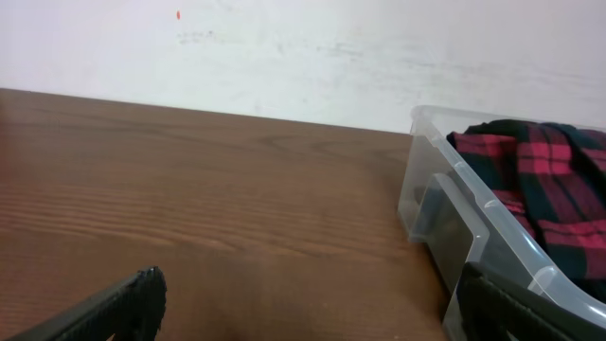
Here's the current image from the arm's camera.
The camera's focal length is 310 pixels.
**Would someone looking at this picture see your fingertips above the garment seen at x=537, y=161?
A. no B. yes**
A

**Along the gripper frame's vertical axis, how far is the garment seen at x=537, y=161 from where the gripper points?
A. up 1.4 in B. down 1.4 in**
B

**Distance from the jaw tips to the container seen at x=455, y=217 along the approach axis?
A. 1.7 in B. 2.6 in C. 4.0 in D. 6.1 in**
D

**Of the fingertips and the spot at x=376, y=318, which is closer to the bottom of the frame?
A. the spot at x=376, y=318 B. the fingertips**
A

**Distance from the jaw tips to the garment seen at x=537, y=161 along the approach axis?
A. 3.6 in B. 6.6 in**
B

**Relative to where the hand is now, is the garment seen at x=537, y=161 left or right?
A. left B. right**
B

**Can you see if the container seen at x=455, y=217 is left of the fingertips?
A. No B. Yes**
A

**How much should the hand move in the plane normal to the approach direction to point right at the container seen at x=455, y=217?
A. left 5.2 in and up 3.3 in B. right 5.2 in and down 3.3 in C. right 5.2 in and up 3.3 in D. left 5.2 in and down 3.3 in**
B

